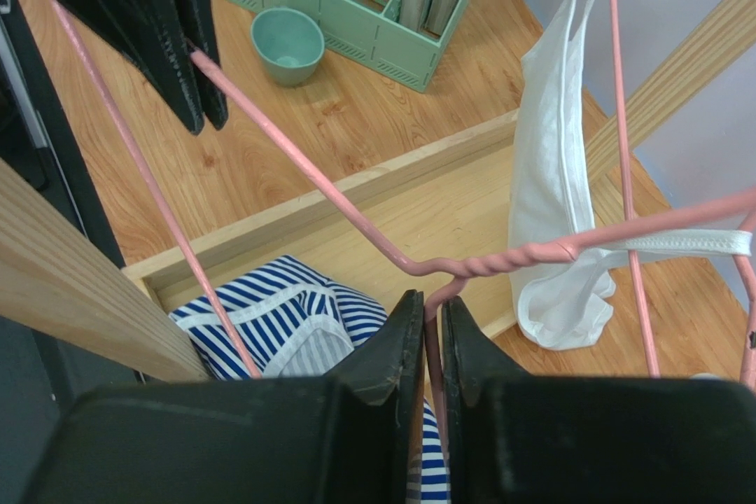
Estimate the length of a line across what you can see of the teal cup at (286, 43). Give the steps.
Physical span ≈ 8.5 cm
Edge pixels: (260, 57), (319, 28)
Span in pixels = √((319 - 260)² + (57 - 28)²) = 66 px
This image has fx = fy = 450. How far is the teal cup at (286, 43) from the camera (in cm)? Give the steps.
Depth = focal length · physical span / span in pixels = 450 · 8.5 / 66 = 58.0 cm
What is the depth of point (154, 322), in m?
0.244
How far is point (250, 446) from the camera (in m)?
0.032
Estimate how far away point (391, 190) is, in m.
0.568
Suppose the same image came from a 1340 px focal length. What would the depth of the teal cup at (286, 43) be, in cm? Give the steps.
Depth = focal length · physical span / span in pixels = 1340 · 8.5 / 66 = 172.6 cm
